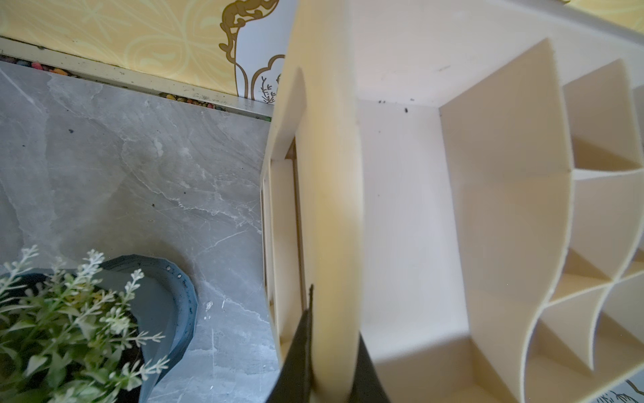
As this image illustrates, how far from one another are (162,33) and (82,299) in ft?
0.889

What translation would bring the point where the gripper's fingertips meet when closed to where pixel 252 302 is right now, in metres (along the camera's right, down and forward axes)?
(-0.094, 0.081, 0.201)

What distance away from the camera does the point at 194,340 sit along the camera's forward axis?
269mm

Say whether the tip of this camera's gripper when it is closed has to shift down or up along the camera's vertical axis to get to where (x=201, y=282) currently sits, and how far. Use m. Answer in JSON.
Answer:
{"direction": "down", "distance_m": 0.053}

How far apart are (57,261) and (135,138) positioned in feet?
0.496

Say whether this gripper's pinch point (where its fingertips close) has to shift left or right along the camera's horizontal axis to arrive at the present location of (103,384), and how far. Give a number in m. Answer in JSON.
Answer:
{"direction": "left", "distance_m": 0.123}

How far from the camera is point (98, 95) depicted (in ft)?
0.943

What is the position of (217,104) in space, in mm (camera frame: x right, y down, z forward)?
(-163, -129, 344)

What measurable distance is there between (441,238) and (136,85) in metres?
0.413

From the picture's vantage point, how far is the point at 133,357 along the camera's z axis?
0.159 m

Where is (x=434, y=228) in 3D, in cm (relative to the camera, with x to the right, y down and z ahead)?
(7.6, 2.2, 15.5)

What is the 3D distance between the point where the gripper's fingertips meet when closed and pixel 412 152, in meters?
0.118

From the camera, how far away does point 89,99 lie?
0.931 feet

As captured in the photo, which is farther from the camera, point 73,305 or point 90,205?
point 90,205

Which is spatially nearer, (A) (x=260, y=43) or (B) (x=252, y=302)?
(A) (x=260, y=43)

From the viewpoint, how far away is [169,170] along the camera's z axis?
0.296 metres

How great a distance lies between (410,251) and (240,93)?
0.334 meters

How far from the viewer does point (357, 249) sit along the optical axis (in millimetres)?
56

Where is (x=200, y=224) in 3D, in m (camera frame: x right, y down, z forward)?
(-0.163, 0.036, 0.295)

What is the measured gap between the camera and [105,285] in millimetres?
159

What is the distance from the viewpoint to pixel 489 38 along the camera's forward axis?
0.100m

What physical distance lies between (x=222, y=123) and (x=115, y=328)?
0.873ft

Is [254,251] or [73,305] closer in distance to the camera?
[73,305]

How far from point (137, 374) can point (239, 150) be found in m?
0.255

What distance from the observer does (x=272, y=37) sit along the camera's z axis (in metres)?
0.261
